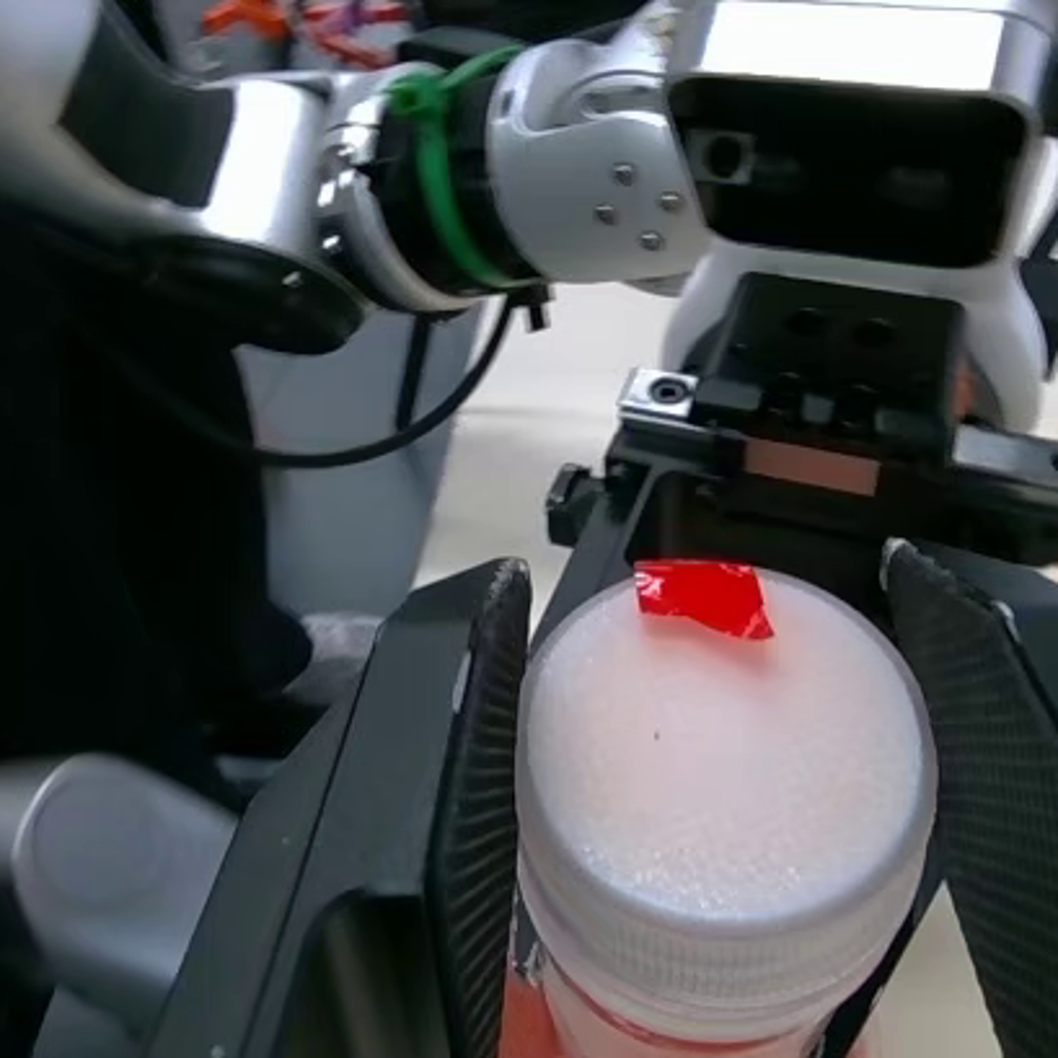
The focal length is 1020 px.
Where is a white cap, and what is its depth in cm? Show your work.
Pixel: (725, 795)
Opposite edges: (518, 807), (932, 807)
Apparent size = 932 - 518 = 414 px
True size ≈ 3.4 cm
Distance from the camera = focal length · true size / apparent size = 1020 · 3.4 / 414 = 8.4 cm
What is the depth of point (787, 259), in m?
0.147
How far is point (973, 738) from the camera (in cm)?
8.2
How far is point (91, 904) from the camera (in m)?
0.405
